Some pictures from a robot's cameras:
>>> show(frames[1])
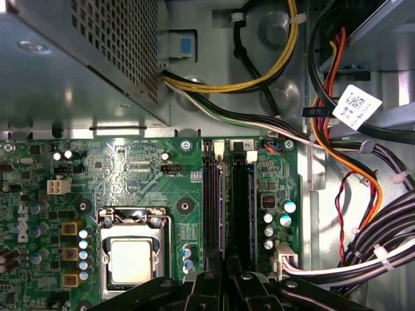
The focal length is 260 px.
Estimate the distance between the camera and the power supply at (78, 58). 3 in
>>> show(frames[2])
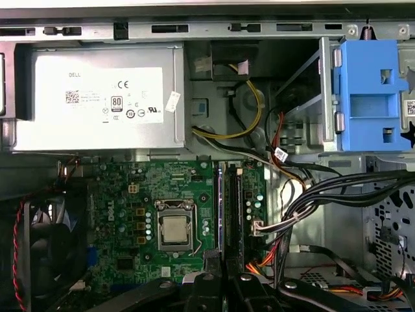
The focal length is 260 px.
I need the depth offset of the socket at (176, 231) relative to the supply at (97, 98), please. 5 in
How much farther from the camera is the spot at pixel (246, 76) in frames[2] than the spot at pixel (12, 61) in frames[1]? 5 in
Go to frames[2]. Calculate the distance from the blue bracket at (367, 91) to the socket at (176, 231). 10 in
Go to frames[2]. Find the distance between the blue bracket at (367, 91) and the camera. 7 in
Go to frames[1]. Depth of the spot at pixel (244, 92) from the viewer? 6 in
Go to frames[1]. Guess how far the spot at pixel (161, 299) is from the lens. 4 in
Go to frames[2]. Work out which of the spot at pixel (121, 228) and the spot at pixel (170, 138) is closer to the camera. the spot at pixel (170, 138)
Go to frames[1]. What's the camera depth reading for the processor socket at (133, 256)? 7 in
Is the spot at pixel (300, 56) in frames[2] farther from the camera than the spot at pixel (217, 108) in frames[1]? yes
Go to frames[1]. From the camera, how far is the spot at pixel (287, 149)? 7 in
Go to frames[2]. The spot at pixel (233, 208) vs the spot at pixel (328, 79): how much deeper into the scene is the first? 5 in
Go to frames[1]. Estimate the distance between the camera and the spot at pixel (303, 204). 7 in
